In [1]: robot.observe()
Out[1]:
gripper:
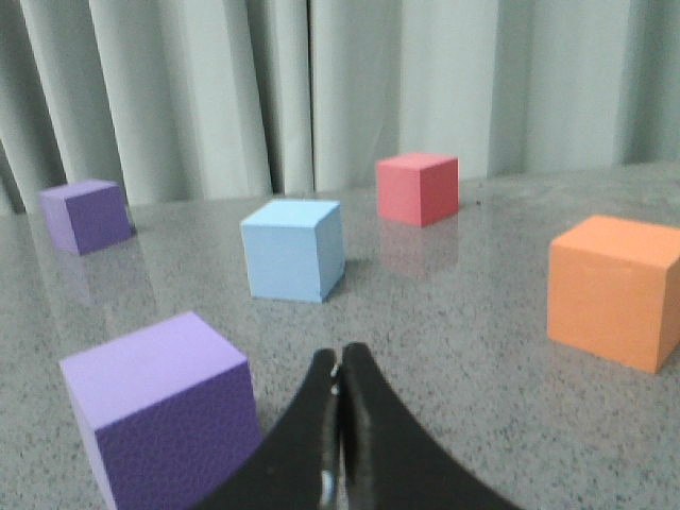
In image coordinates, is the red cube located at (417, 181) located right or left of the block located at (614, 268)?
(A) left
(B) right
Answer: A
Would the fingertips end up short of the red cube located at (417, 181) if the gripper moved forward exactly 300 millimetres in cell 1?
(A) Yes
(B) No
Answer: A
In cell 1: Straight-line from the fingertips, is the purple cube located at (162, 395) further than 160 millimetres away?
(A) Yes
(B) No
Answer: B
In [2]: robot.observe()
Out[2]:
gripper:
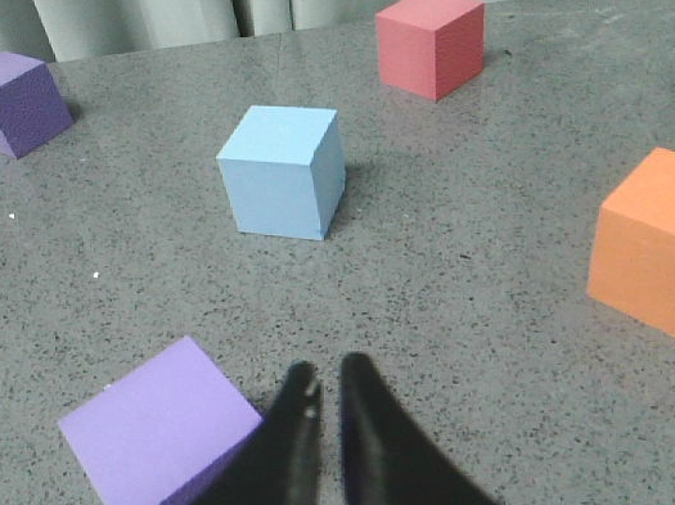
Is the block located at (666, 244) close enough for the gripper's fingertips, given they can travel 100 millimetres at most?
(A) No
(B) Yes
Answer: A
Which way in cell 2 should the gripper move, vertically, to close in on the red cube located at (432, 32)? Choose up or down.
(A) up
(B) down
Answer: A
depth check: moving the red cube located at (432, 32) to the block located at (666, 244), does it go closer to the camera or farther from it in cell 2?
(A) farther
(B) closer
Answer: B
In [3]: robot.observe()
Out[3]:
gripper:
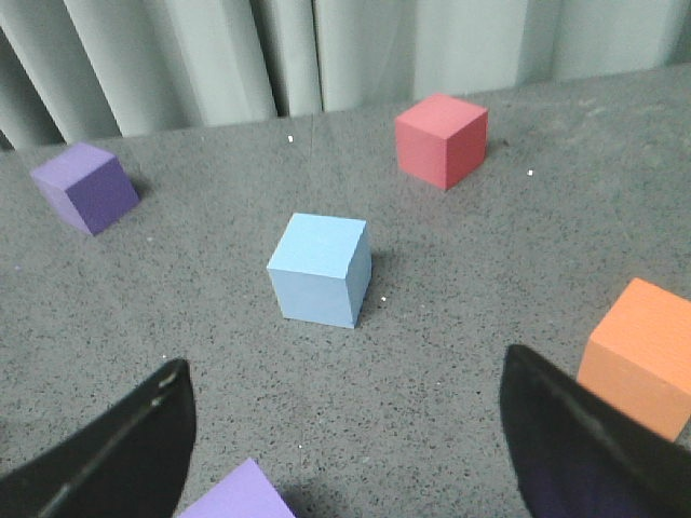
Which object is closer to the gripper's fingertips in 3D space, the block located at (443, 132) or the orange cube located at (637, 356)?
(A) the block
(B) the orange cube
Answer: B
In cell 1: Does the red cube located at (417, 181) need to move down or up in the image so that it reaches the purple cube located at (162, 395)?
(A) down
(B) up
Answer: A
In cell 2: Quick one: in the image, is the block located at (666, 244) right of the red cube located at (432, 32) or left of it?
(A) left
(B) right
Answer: B
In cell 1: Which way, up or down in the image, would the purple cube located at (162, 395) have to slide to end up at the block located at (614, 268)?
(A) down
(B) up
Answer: B
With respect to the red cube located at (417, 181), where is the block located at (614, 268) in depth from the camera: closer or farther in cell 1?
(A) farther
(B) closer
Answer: B
